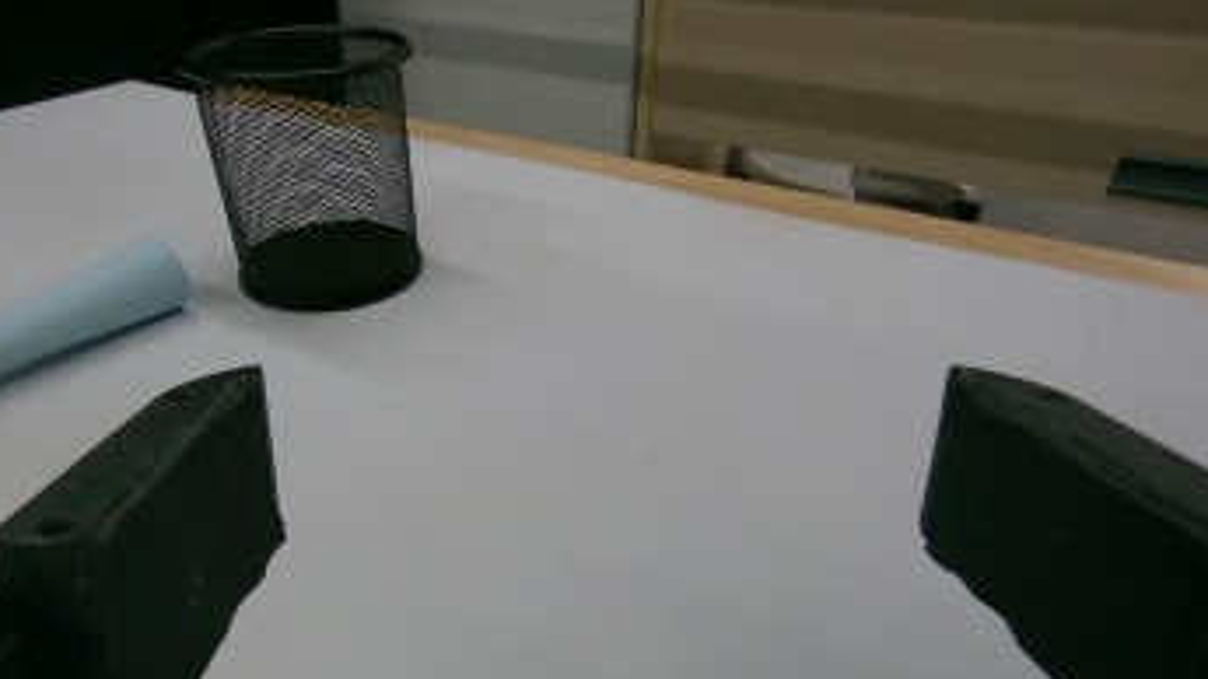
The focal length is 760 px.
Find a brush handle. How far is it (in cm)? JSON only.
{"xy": [131, 288], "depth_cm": 29.9}
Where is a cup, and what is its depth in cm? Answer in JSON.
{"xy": [299, 82], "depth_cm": 26.8}
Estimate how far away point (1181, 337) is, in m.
0.299
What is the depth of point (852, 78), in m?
1.306
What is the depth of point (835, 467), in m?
0.236
